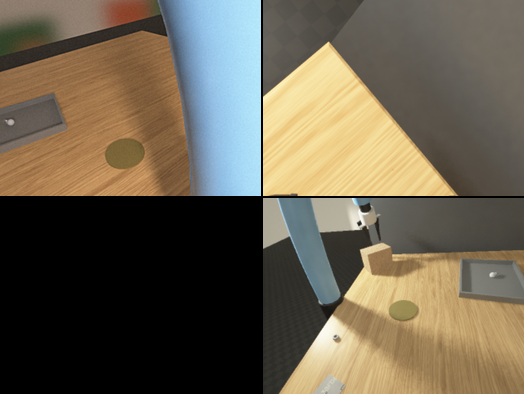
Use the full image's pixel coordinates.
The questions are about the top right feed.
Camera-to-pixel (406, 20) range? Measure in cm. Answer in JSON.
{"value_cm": 21.5}

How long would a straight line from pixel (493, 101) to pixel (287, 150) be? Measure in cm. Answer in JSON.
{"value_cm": 13.0}

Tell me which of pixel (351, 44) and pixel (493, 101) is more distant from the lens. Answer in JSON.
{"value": "pixel (351, 44)"}

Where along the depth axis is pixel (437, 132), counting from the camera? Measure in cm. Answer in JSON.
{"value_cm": 36.0}

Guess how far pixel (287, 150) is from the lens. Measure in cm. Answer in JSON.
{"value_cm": 16.5}

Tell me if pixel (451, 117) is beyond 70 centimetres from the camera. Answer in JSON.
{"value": false}

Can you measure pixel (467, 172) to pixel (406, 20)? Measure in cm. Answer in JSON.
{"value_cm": 23.7}

